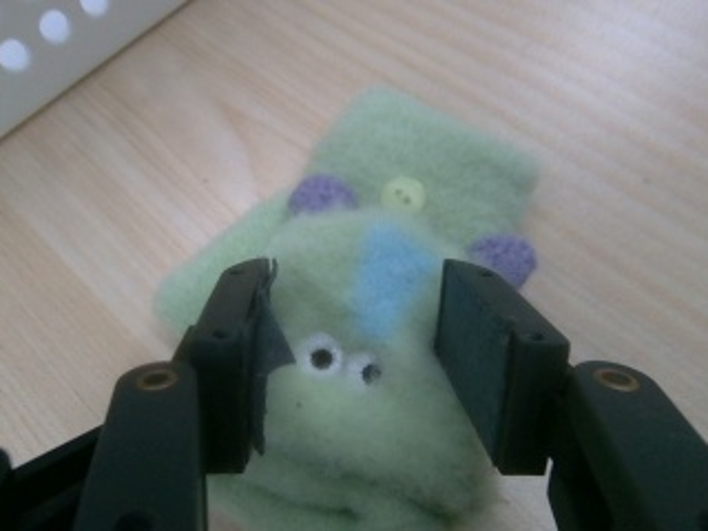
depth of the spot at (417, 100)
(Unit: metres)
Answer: about 0.157m
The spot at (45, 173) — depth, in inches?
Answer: about 5.7in
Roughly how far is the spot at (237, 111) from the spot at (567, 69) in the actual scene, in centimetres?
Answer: about 11.0cm
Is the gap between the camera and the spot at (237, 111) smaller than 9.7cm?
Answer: nope
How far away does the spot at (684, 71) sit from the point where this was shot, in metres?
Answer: about 0.166m
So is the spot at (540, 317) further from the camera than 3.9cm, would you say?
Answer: yep
